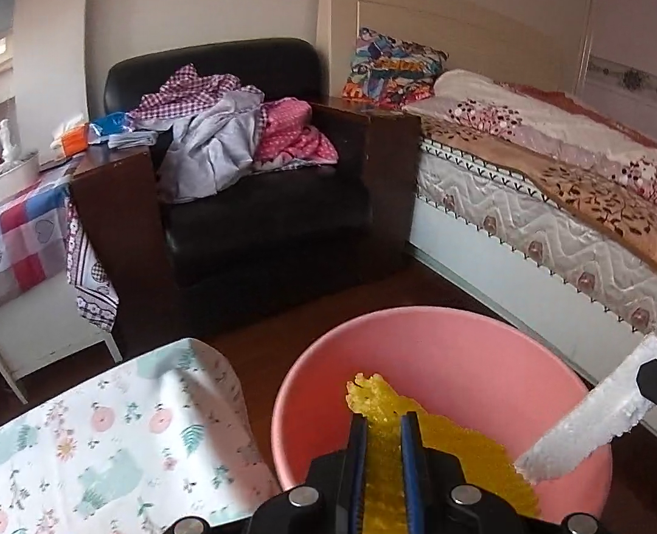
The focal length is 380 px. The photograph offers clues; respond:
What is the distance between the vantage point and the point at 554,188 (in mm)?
739

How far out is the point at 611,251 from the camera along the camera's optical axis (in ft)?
2.090

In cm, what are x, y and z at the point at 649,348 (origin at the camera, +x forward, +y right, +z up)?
(11.7, 14.0, -3.0)

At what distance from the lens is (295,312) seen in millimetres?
1112

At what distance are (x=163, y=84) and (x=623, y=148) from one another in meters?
1.437

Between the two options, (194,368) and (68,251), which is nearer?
(194,368)

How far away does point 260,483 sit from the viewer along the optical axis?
0.217 meters

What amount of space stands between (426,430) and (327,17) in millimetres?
1612

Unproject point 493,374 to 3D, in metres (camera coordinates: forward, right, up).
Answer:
(0.293, 0.143, -0.092)

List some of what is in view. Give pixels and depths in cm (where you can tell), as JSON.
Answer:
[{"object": "tabletop", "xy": [54, 466]}, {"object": "yellow foam net", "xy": [478, 458]}, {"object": "pink bin", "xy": [449, 357], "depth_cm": 30.8}]

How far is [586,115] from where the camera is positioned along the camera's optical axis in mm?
1339

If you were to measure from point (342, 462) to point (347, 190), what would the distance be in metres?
0.992

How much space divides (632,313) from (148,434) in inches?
34.59

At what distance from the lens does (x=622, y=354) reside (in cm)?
65.0

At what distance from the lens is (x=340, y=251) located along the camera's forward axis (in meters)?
1.103

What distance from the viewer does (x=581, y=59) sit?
7.099ft

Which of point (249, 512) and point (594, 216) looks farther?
point (594, 216)

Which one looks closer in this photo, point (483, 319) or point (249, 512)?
point (249, 512)
